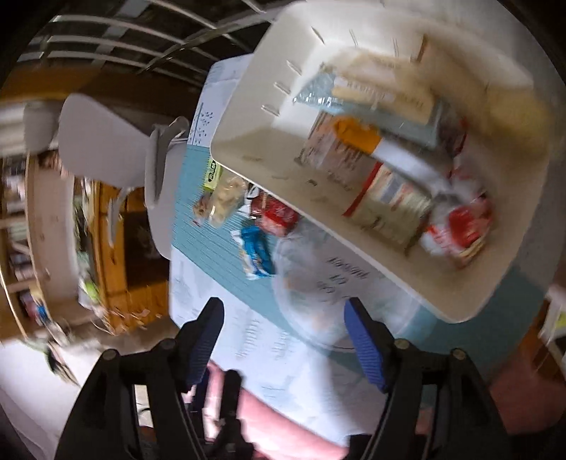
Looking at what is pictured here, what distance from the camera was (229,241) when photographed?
0.36 m

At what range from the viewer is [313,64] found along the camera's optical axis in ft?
0.76

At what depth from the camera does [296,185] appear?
24.2cm

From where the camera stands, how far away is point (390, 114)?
0.16 metres

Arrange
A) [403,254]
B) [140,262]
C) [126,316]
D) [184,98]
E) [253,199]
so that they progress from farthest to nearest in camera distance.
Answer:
[140,262] → [126,316] → [184,98] → [253,199] → [403,254]

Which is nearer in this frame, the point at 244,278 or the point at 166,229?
the point at 244,278

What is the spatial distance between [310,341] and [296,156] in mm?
266

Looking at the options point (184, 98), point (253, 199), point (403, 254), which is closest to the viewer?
point (403, 254)

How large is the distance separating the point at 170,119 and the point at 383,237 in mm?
962

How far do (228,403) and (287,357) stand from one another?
21.0 centimetres

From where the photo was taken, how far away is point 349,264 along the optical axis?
0.26 meters

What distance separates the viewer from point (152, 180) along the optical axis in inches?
18.01

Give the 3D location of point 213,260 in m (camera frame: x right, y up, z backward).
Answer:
(-0.131, -0.031, -0.388)

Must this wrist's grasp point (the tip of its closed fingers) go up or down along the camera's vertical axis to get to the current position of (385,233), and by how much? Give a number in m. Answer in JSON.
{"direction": "up", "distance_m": 0.047}

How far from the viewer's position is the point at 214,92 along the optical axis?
34.0 centimetres

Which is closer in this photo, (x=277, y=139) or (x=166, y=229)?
(x=277, y=139)

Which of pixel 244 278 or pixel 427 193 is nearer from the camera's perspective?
pixel 427 193

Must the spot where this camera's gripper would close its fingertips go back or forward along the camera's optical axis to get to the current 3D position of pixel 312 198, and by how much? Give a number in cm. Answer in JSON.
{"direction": "forward", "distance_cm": 8.9}

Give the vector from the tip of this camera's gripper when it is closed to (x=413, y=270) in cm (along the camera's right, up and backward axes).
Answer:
(10.9, 1.4, -3.2)

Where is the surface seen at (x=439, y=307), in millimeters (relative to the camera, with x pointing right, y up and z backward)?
(118, -48, -129)

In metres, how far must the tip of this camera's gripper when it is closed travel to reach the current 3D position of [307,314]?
0.18

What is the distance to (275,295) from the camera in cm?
32.3

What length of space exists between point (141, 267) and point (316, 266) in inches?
59.44

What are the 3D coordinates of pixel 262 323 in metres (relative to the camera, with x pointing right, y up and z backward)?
(-0.037, -0.134, -0.347)

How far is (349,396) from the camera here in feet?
0.91

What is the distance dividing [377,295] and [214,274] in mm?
289

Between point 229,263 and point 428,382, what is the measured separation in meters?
0.34
